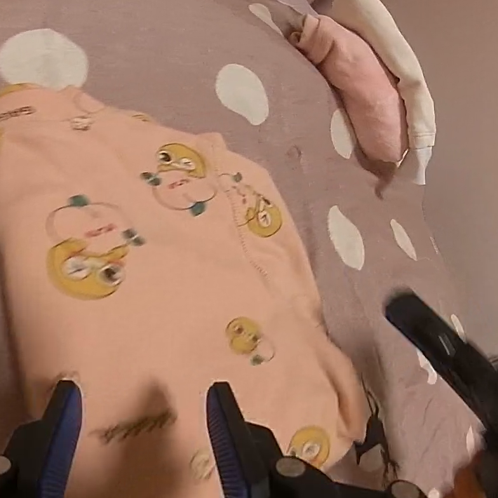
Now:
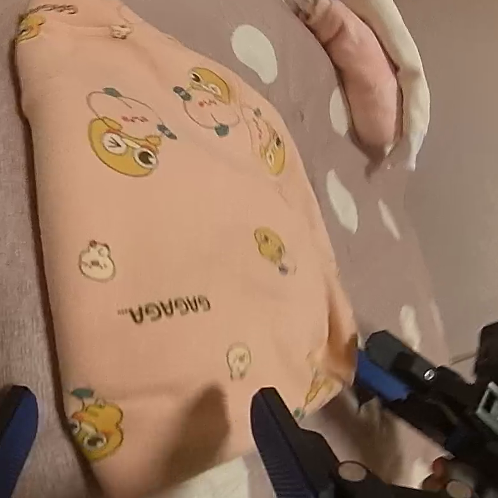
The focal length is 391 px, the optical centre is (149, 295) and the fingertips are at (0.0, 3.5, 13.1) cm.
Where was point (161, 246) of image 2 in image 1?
[125, 366]
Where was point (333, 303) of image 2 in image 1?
[323, 369]
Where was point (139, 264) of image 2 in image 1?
[107, 387]
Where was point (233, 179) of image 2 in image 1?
[205, 272]
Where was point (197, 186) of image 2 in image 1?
[163, 292]
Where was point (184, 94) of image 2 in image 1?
[153, 179]
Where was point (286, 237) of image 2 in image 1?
[264, 321]
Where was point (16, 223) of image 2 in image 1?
out of view
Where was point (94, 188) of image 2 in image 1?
[60, 320]
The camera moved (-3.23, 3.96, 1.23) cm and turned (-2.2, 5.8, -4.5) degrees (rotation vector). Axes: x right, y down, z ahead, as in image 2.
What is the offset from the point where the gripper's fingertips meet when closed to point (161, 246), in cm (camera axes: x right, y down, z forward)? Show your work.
Same point in image 1: (125, 366)
Lens distortion: small
With the camera's turn undone = (125, 366) rotated by (2.2, -5.8, 4.5) degrees = (80, 348)
Disparity in y = 348 − 246 = 102 px
Pixels from centre = 348 − 295 = 53 px
Depth = (focal length × move down − pixels from centre × move ahead) / disparity = (391 × 3.96 − 53 × 1.23) / 102 = (1548.36 − 65.19) / 102 = 1483.17 / 102 = 14.5 cm
Right of the camera = (x − centre x) × depth / focal length = (161 − 149) × 14.5 / 391 = 0.4 cm
Down from the camera = (y − centre y) × depth / focal length = (246 − 295) × 14.5 / 391 = -1.8 cm
Offset = (right, down, depth) − fingertips = (0.4, -1.8, 14.5) − (0.0, 3.5, 13.1) = (0.4, -5.3, 1.4) cm
Would the fingertips close on that exact spot? no
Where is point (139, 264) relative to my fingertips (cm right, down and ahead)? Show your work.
Same point in image 1: (107, 387)
Lens distortion: small
With the camera's turn undone = (107, 387) rotated by (2.2, -5.8, 4.5) degrees = (60, 368)
Disparity in y = 368 − 264 = 104 px
Pixels from centre = 368 − 295 = 73 px
Depth = (focal length × move down − pixels from centre × move ahead) / disparity = (391 × 3.96 − 73 × 1.23) / 104 = (1548.36 − 89.79) / 104 = 1458.57 / 104 = 14.0 cm
Right of the camera = (x − centre x) × depth / focal length = (139 − 149) × 14.0 / 391 = -0.4 cm
Down from the camera = (y − centre y) × depth / focal length = (264 − 295) × 14.0 / 391 = -1.1 cm
Offset = (right, down, depth) − fingertips = (-0.4, -1.1, 14.0) − (0.0, 3.5, 13.1) = (-0.4, -4.6, 0.9) cm
Would the fingertips close on that exact spot? no
